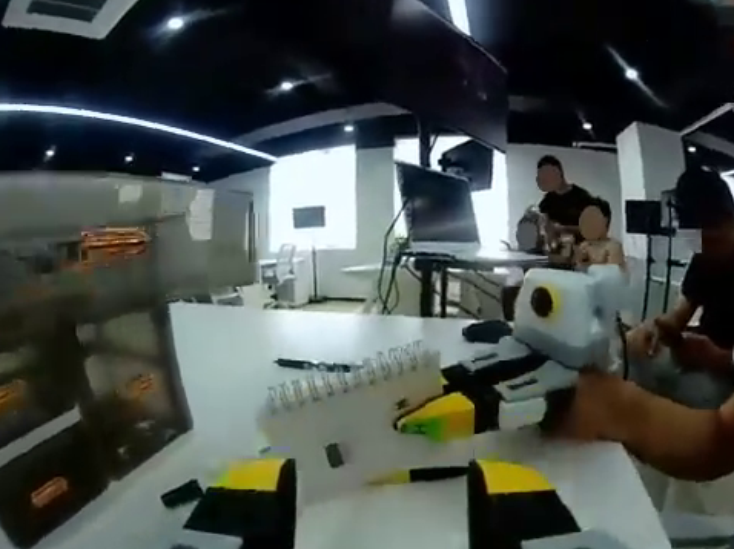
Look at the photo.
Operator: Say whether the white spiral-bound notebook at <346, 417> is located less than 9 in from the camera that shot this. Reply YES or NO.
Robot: YES
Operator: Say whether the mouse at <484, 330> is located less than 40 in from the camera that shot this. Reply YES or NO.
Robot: YES
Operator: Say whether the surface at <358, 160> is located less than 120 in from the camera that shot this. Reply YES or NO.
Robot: NO
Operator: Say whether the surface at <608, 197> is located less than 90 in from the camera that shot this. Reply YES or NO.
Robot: NO
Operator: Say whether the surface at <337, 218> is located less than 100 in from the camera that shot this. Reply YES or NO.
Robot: NO
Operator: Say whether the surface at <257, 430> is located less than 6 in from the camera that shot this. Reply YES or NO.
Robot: NO
